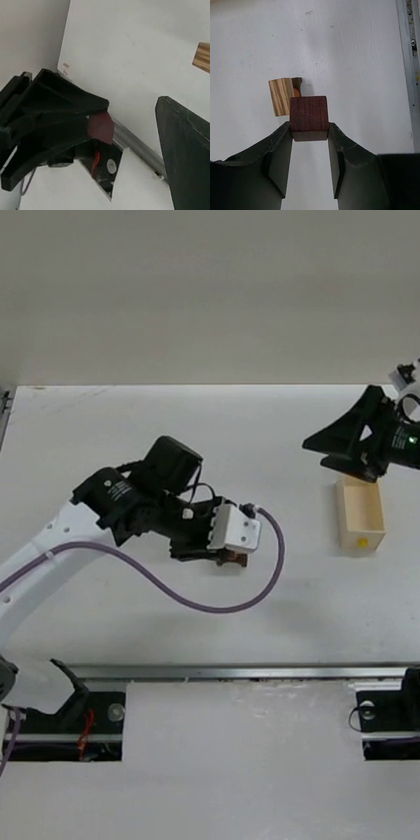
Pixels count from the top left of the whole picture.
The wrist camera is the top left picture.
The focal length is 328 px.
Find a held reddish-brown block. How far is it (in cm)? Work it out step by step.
Pixel: (102, 126)
Edge pixels: (87, 128), (113, 128)
Size in the image = 113 - 87 = 26 px
True size ~ 2.7 cm
Depth = focal length * true size / size in the image = 328 * 2.7 / 26 = 34.1 cm
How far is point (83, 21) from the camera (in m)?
0.79
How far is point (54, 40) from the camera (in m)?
0.96
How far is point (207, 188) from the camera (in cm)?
8.6
